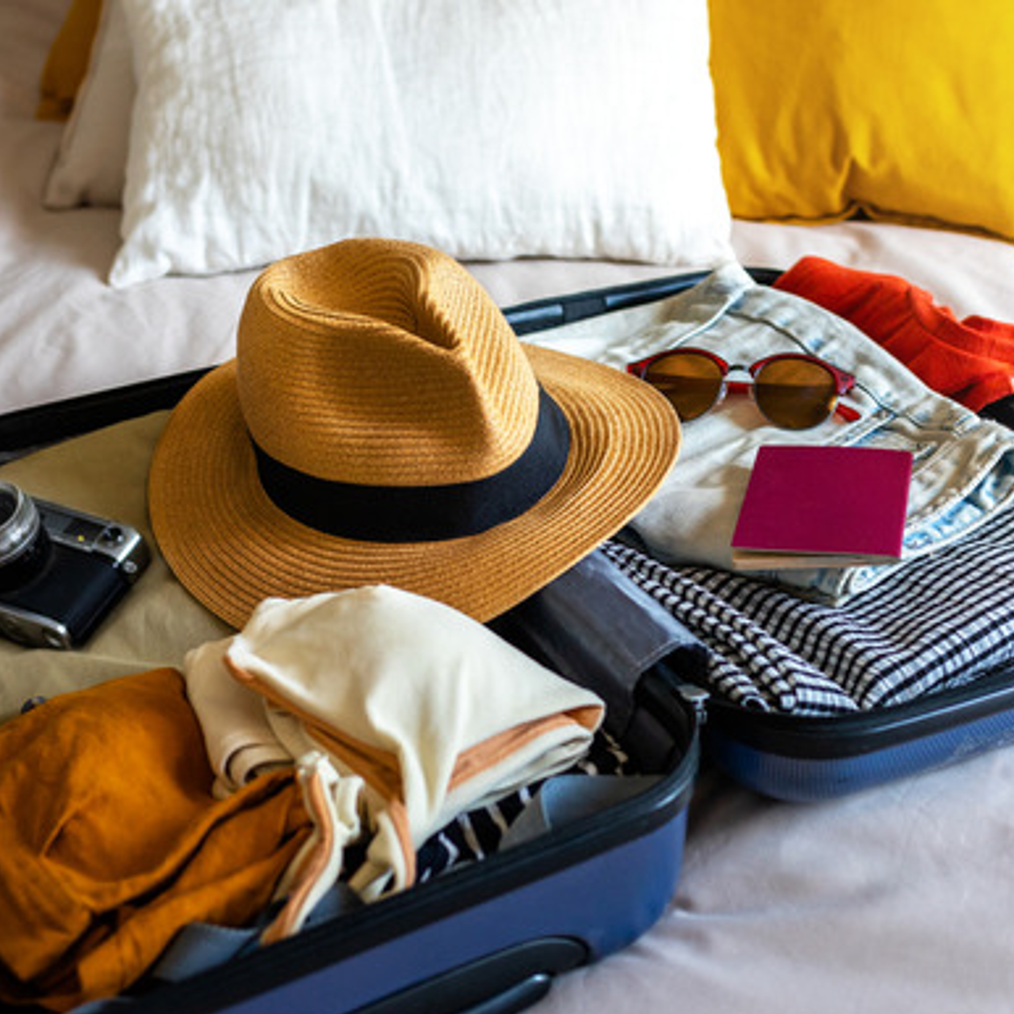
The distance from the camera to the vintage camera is 130 cm.
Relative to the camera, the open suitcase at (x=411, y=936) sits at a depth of 107 cm.
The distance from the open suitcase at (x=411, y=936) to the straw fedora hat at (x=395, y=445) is 37 cm.
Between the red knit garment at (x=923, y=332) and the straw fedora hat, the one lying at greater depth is the red knit garment.
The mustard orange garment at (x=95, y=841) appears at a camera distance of 110 cm.
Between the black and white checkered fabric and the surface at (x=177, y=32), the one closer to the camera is the black and white checkered fabric.
